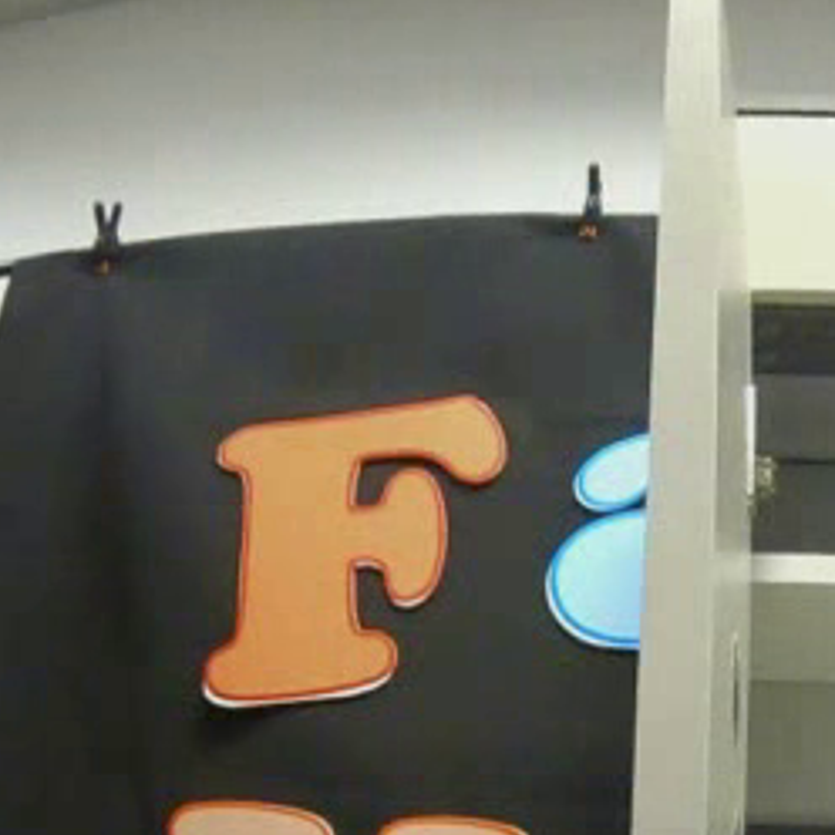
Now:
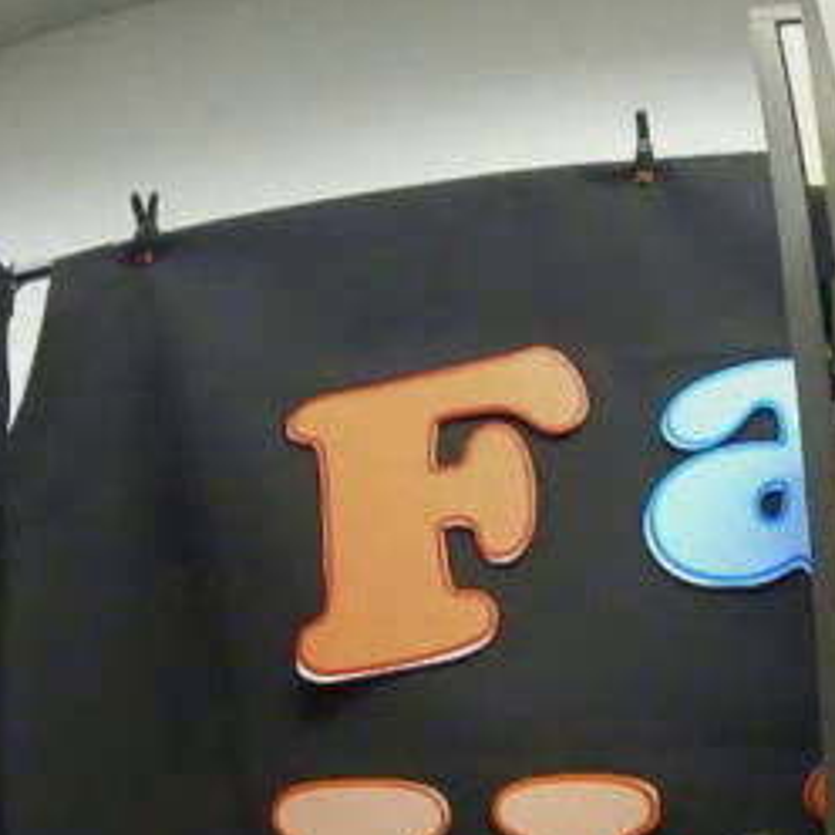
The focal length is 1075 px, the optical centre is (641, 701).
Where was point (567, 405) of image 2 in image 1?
[485, 456]
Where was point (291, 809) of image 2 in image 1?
[187, 826]
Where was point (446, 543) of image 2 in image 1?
[355, 582]
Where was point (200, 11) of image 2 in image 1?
[197, 11]
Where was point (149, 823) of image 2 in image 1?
[52, 828]
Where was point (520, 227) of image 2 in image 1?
[462, 272]
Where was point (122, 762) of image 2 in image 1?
[30, 768]
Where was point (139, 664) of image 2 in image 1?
[54, 675]
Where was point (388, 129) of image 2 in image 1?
[361, 150]
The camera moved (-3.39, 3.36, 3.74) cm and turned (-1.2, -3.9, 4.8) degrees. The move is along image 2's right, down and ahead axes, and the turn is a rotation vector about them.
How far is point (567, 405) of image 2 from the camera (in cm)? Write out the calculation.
Same point in image 1: (485, 456)
Lens distortion: too large to triangulate
Depth by eye: about 90.1 cm
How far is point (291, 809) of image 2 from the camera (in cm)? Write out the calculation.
Same point in image 1: (187, 826)
Lens distortion: too large to triangulate
Depth by eye: about 86.6 cm
